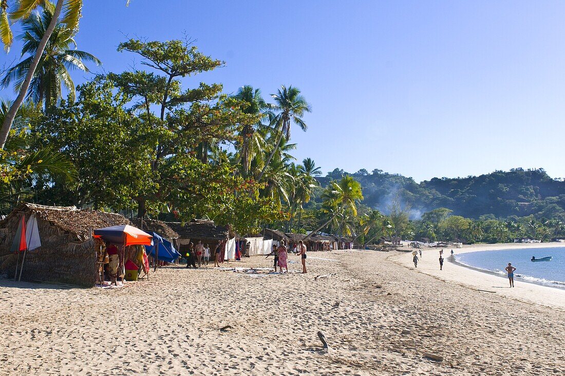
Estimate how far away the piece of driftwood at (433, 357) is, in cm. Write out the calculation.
Edges: (423, 354), (443, 359)
Physical size ≈ 34.1 cm
Size in the image = √((443 − 423)² + (359 − 354)²) = 21 px
Focal length ≈ 420 px
Distance from the camera = focal length × physical size / size in the image = 420 × 34.1 / 21 = 682.0 cm
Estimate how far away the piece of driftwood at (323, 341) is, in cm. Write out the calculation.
Edges: (318, 330), (327, 349)
Physical size ≈ 36.5 cm
Size in the image = √((327 − 318)² + (349 − 330)²) = 21 px
Distance from the camera = focal length × physical size / size in the image = 420 × 36.5 / 21 = 730.0 cm
